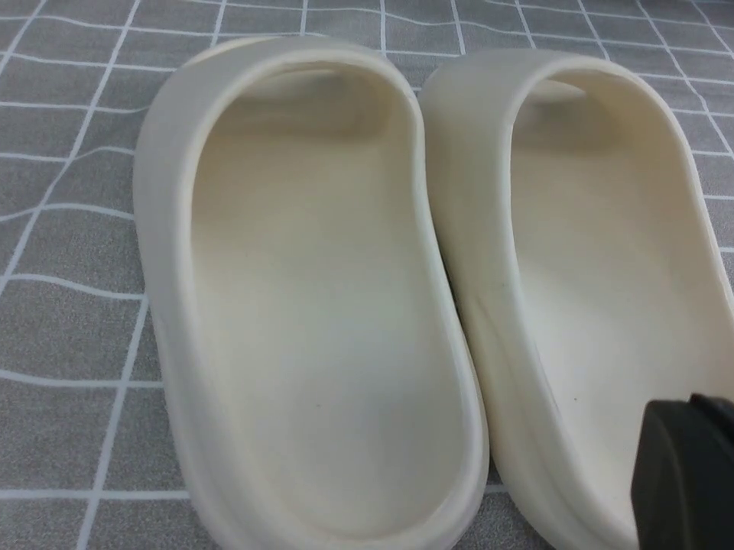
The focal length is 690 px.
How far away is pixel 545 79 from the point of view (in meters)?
0.238

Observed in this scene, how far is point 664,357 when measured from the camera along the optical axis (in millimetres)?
241

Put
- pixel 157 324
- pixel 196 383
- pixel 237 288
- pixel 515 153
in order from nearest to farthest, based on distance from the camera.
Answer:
pixel 196 383 < pixel 157 324 < pixel 237 288 < pixel 515 153

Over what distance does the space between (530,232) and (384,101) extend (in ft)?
0.275

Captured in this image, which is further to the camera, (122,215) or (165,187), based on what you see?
(122,215)

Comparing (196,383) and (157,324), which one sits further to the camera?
(157,324)

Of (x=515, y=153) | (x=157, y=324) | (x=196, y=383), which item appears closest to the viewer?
(x=196, y=383)

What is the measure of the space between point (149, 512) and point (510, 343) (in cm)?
11.6

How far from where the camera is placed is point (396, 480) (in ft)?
0.673

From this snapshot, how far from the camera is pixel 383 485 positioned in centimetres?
20.4

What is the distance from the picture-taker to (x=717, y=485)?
0.286 feet

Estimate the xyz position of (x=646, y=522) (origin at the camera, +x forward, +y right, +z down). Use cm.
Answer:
(10.5, 4.3, 3.9)

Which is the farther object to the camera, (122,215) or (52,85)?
(52,85)

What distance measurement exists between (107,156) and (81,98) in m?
0.051

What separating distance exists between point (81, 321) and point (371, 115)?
0.428 feet

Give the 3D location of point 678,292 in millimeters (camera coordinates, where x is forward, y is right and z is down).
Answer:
(251, 116, 6)

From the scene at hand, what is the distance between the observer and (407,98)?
244mm

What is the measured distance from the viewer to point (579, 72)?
9.41 inches

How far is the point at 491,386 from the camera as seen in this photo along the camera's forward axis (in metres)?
0.211

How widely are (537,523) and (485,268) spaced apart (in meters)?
0.080

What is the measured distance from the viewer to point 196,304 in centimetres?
19.3

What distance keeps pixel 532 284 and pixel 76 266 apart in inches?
6.80

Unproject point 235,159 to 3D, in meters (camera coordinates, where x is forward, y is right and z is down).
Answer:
(0.291, -0.054, -0.048)
